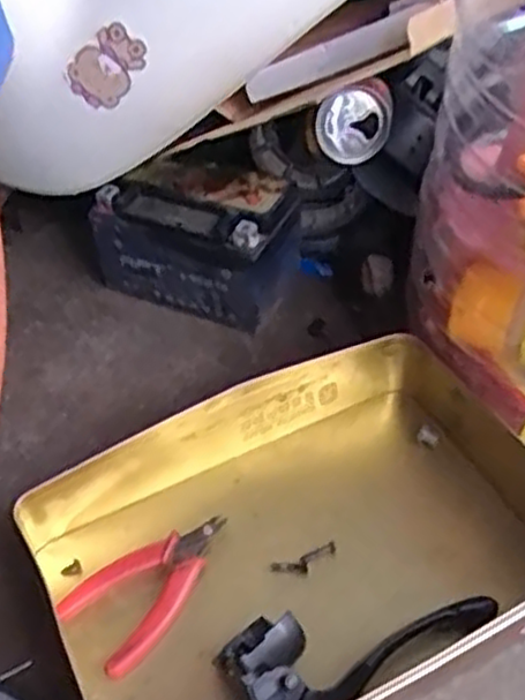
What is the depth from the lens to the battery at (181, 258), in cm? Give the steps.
Edges: (91, 238), (300, 238)
Actual size parallel to the image plane ≈ 16.9 cm
Size in pixels = 300 - 91 = 209 px
Focal length ≈ 820 px
Distance = focal length × actual size / size in pixels = 820 × 16.9 / 209 = 66.3 cm
